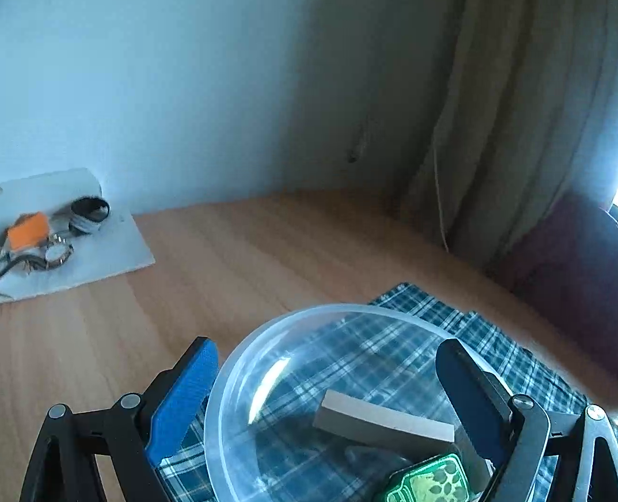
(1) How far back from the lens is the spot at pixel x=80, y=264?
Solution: 22.7 centimetres
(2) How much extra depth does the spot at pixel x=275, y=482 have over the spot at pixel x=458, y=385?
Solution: 4.3 centimetres
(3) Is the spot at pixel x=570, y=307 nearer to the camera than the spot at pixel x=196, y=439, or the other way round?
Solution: the spot at pixel x=196, y=439
